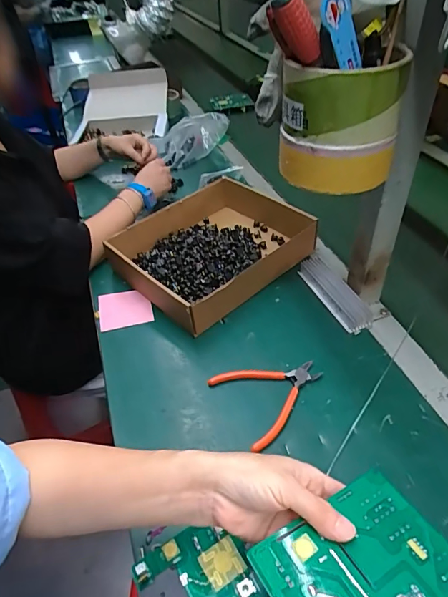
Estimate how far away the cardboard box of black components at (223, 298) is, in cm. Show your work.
Opposite edges: (160, 310), (300, 209)
True size ≈ 31.0 cm
Size in pixels = √((300 - 160)² + (310 - 209)²) = 173 px
Focal length ≈ 410 px
Distance from the camera = focal length · true size / size in pixels = 410 · 31.0 / 173 = 73.5 cm
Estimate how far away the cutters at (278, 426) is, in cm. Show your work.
Opposite edges: (207, 383), (321, 374)
True size ≈ 15.2 cm
Size in pixels = √((321 - 207)² + (383 - 374)²) = 114 px
Distance from the camera = focal length · true size / size in pixels = 410 · 15.2 / 114 = 54.7 cm
